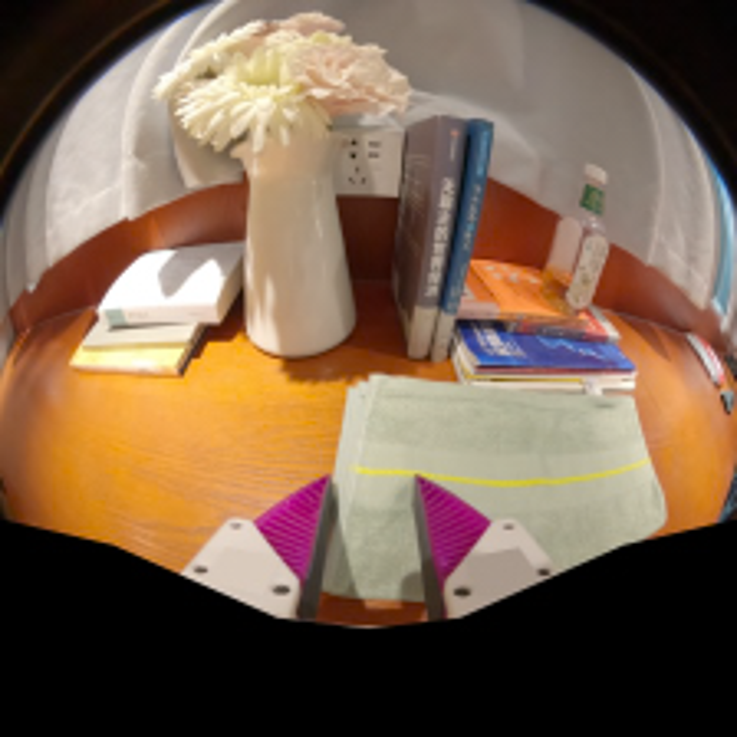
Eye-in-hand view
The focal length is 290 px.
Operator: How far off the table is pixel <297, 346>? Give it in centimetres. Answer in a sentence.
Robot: Its height is 1.7 cm.
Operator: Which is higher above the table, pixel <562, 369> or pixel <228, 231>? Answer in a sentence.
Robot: It's pixel <228, 231>.
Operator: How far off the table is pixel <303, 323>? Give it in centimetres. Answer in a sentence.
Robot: It's 4.1 cm up.
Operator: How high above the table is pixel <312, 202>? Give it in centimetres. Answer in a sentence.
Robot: Its height is 15.3 cm.
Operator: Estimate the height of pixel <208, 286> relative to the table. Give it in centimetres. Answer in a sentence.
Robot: Its height is 6.4 cm.
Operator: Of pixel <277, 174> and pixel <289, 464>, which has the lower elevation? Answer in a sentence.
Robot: Pixel <289, 464> is lower.
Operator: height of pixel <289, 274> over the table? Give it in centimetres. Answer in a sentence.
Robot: Its height is 9.1 cm.
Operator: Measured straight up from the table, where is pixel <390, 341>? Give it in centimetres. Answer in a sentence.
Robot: Its height is 0.0 cm.
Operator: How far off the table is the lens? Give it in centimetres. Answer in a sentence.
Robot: The camera is at 20.4 cm.
